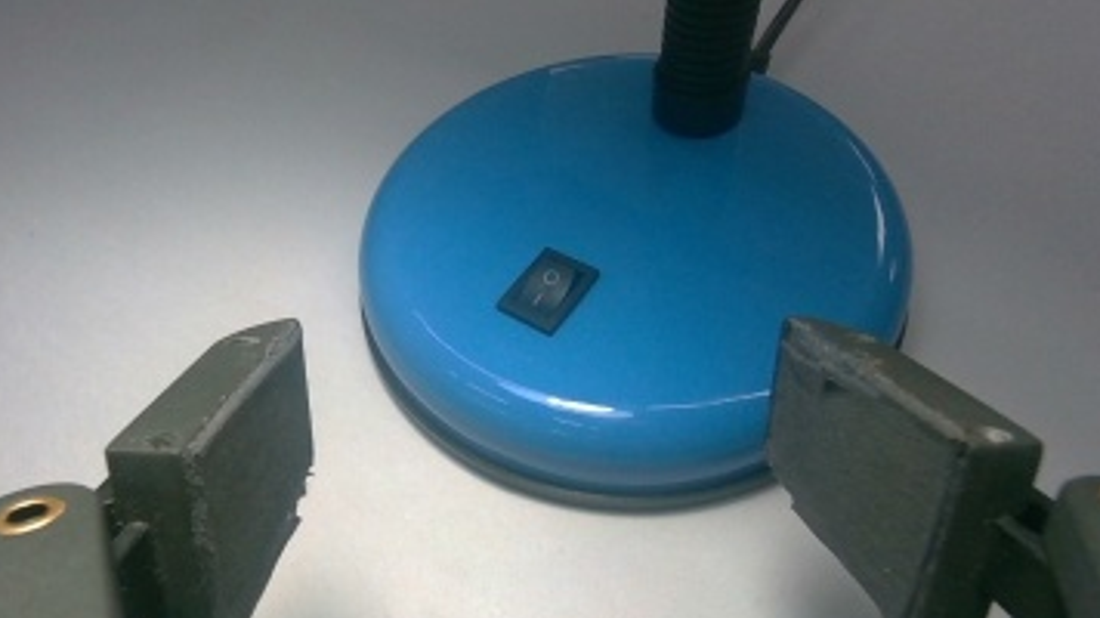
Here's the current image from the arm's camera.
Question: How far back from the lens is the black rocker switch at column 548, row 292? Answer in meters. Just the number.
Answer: 0.157

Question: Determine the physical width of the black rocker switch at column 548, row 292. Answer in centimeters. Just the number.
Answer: 1.5

